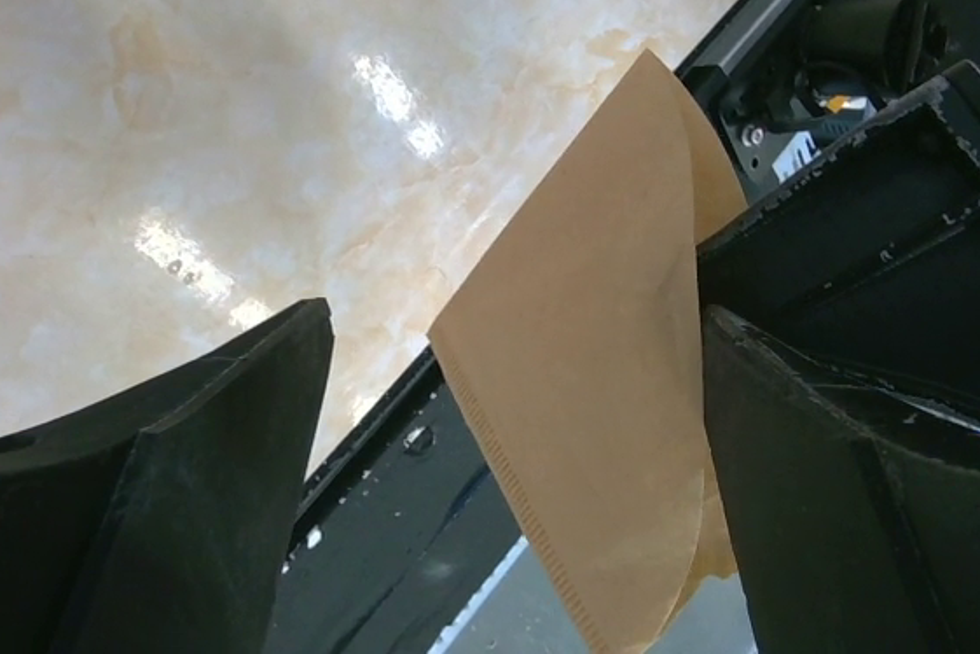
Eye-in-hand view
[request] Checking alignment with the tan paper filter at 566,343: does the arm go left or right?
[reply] right
